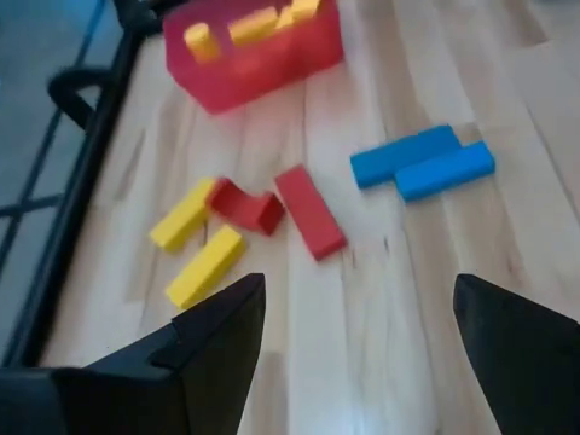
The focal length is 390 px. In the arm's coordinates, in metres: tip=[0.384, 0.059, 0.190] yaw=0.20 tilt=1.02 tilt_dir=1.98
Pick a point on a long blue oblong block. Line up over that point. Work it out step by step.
Long blue oblong block: pixel (459, 167)
Going straight down, the gripper lands at: (431, 411)
Error right in the image ~ 0.052 m
Error up in the image ~ 0.169 m
Image right, in the arm's axes = (cos(yaw), sin(yaw)) = (cos(0.20), sin(0.20)) = (0.980, 0.199)
Image up, in the arm's axes = (-sin(yaw), cos(yaw)) = (-0.199, 0.980)
Move = error right * image right + error up * image up = 0.052 * (0.980, 0.199) + 0.169 * (-0.199, 0.980) = (0.017, 0.176) m
Goal = tip + move = (0.384, 0.059) + (0.017, 0.176) = (0.401, 0.235) m
Distance to move = sqrt(0.017**2 + 0.176**2) = 0.177 m
Lined up before the move (within 0.02 m)? 0.177 >= 0.02, so no
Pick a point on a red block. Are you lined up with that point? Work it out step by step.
Red block: pixel (303, 201)
Going straight down, the gripper lands at: (431, 411)
Error right in the image ~ -0.077 m
Error up in the image ~ 0.163 m
Image right, in the arm's axes = (cos(yaw), sin(yaw)) = (cos(0.20), sin(0.20)) = (0.980, 0.199)
Image up, in the arm's axes = (-sin(yaw), cos(yaw)) = (-0.199, 0.980)
Move = error right * image right + error up * image up = -0.077 * (0.980, 0.199) + 0.163 * (-0.199, 0.980) = (-0.108, 0.144) m
Goal = tip + move = (0.384, 0.059) + (-0.108, 0.144) = (0.276, 0.203) m
Distance to move = sqrt((-0.108)**2 + 0.144**2) = 0.180 m
Lined up (within 0.02 m)? 0.180 >= 0.02, so no
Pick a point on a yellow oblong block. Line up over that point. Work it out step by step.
Yellow oblong block: pixel (189, 290)
Going straight down, the gripper lands at: (431, 411)
Error right in the image ~ -0.174 m
Error up in the image ~ 0.094 m
Image right, in the arm's axes = (cos(yaw), sin(yaw)) = (cos(0.20), sin(0.20)) = (0.980, 0.199)
Image up, in the arm's axes = (-sin(yaw), cos(yaw)) = (-0.199, 0.980)
Move = error right * image right + error up * image up = -0.174 * (0.980, 0.199) + 0.094 * (-0.199, 0.980) = (-0.189, 0.057) m
Goal = tip + move = (0.384, 0.059) + (-0.189, 0.057) = (0.195, 0.116) m
Distance to move = sqrt((-0.189)**2 + 0.057**2) = 0.197 m
Lined up before the move (within 0.02 m)? 0.197 >= 0.02, so no
